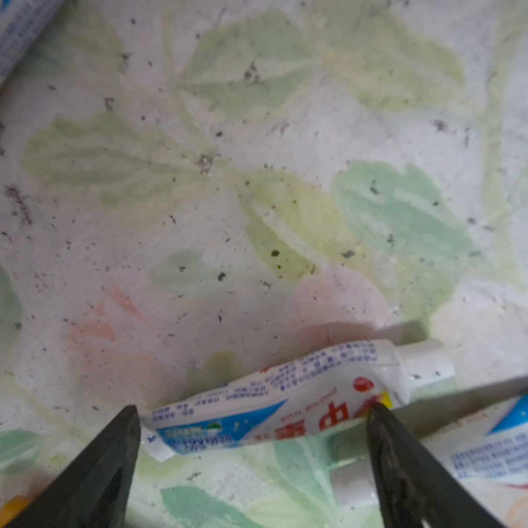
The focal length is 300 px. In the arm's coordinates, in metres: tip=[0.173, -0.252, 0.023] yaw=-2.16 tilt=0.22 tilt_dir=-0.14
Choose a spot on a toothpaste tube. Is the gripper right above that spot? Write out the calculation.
Toothpaste tube: pixel (278, 401)
Spot straight below the gripper: (257, 423)
Error right in the image ≈ 0.007 m
Error up in the image ≈ 0.008 m
Image right, in the arm's axes = (cos(yaw), sin(yaw)) = (cos(-2.16), sin(-2.16)) = (-0.556, -0.831)
Image up, in the arm's axes = (-sin(yaw), cos(yaw)) = (0.831, -0.556)
Move = error right × image right + error up × image up = 0.007 × (-0.556, -0.831) + 0.008 × (0.831, -0.556) = (0.003, -0.010) m
Goal = tip + move = (0.173, -0.252) + (0.003, -0.010) = (0.176, -0.262) m
Distance to move = √(0.003² + (-0.010)²) = 0.010 m
Lined up (within 0.02 m)? 0.010 < 0.02, so yes
